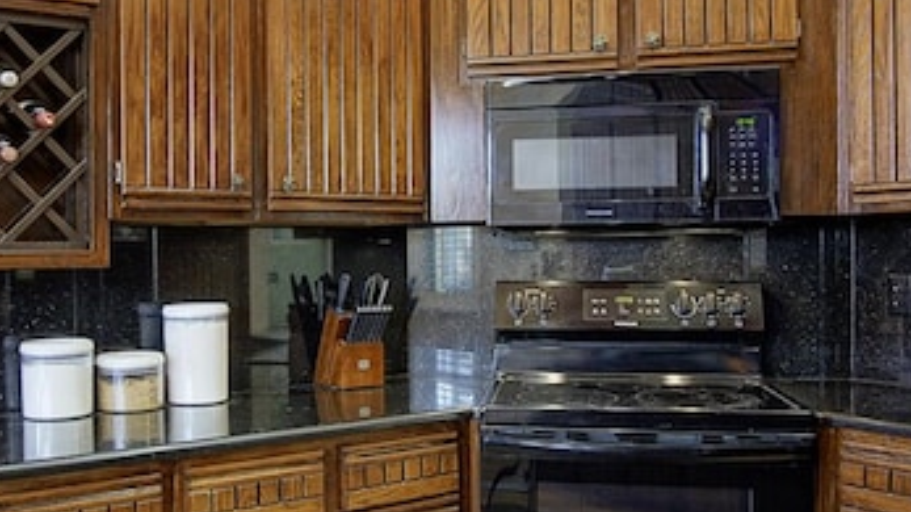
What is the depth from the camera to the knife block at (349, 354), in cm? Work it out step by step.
Edge pixels: (349, 311), (349, 390)
Real span across the view: about 22.8 cm
Span in pixels = 390 - 311 = 79 px
Focal length: about 990 px
Depth = focal length * real span / span in pixels = 990 * 22.8 / 79 = 285.7 cm
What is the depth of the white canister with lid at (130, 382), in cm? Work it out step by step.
Edge pixels: (96, 382), (165, 382)
Real span across the view: about 17.0 cm
Span in pixels = 165 - 96 = 69 px
Depth = focal length * real span / span in pixels = 990 * 17.0 / 69 = 243.9 cm
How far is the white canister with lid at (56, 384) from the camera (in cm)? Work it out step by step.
Edge pixels: (56, 337), (56, 422)
Real span across the view: about 20.1 cm
Span in pixels = 422 - 337 = 85 px
Depth = focal length * real span / span in pixels = 990 * 20.1 / 85 = 234.1 cm
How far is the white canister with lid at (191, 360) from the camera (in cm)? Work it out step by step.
Edge pixels: (195, 301), (195, 406)
Real span across the view: about 27.0 cm
Span in pixels = 406 - 301 = 105 px
Depth = focal length * real span / span in pixels = 990 * 27.0 / 105 = 254.6 cm
